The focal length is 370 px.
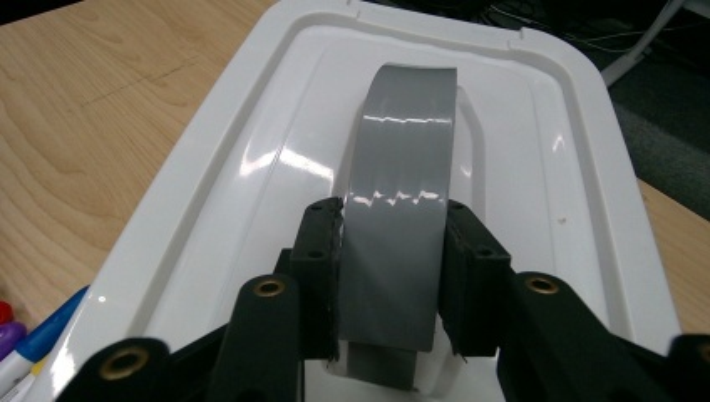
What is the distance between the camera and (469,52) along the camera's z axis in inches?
10.08

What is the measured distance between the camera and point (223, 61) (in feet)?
1.170

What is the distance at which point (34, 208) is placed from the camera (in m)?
0.255

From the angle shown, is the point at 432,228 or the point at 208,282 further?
the point at 208,282

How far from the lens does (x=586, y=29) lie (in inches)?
63.43

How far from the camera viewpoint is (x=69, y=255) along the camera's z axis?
9.42 inches

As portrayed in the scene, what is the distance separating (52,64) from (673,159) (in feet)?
5.395

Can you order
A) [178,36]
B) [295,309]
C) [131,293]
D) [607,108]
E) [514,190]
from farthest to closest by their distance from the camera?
1. [178,36]
2. [607,108]
3. [514,190]
4. [131,293]
5. [295,309]

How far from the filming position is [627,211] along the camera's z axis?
0.597 ft

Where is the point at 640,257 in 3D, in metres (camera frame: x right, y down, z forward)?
(0.134, 0.026, 0.169)

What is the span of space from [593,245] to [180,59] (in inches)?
14.65

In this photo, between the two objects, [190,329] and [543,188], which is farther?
[543,188]

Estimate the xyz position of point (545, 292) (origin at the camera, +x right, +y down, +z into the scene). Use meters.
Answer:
(0.036, 0.017, 0.068)

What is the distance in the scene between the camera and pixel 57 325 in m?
0.201

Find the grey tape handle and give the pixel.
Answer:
[402,193]

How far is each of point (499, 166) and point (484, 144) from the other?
0.055 feet

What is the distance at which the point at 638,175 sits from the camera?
1.189 meters

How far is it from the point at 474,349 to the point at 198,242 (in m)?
0.132
